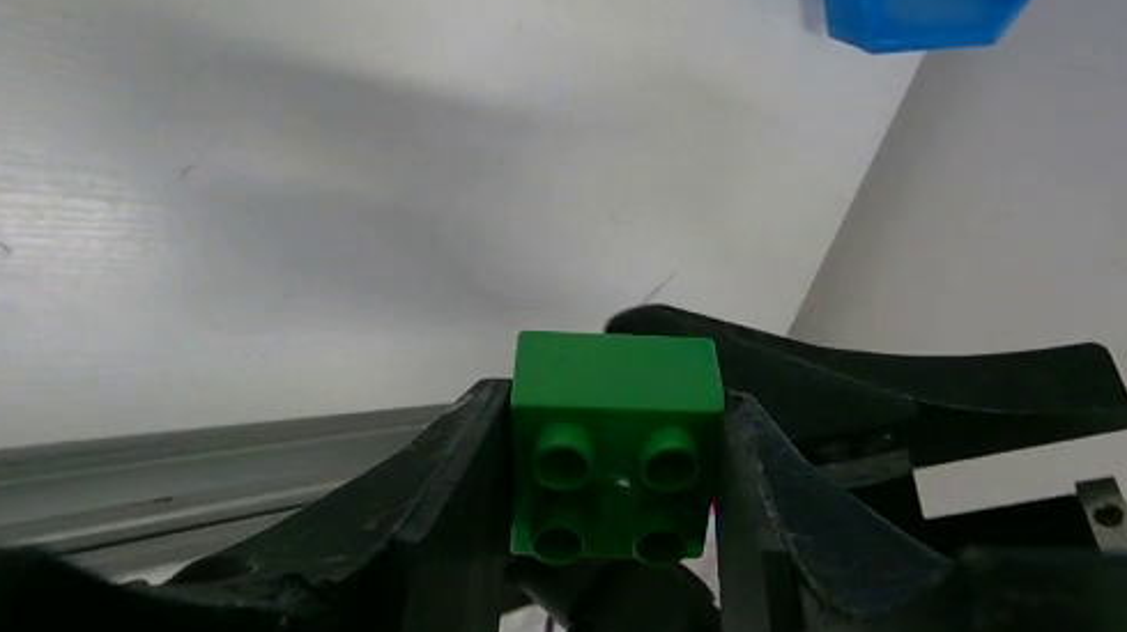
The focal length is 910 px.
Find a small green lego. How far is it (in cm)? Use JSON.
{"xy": [617, 414], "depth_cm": 13.2}
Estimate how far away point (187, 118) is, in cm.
30.2
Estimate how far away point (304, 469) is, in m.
0.43
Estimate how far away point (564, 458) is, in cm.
13.6
